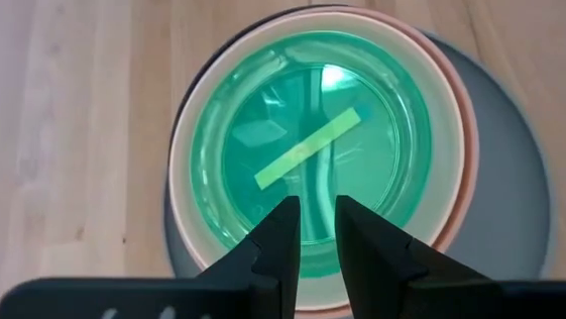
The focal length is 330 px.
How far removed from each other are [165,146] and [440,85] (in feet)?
0.74

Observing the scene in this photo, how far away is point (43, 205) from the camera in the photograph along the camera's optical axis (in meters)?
0.32

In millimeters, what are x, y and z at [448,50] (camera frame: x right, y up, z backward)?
(116, 76, -226)

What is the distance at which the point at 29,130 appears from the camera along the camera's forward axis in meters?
0.35

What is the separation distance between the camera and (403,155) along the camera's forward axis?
18.2 cm

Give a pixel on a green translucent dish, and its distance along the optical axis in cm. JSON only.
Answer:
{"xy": [263, 125], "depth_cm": 22.7}

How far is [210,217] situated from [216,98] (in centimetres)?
8.4

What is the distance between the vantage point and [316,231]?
0.645 feet

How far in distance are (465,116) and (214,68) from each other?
0.17 m

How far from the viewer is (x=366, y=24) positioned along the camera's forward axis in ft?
0.66

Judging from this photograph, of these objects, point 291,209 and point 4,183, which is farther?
point 4,183

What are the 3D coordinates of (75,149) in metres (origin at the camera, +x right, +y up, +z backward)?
(-0.205, 0.009, -0.323)

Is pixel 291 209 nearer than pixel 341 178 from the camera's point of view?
Yes

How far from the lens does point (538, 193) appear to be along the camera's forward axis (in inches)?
7.43

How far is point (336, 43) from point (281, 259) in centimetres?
17.9

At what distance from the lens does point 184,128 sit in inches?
9.20

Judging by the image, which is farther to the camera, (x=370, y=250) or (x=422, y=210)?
(x=422, y=210)

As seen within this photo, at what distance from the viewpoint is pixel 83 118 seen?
0.33 m
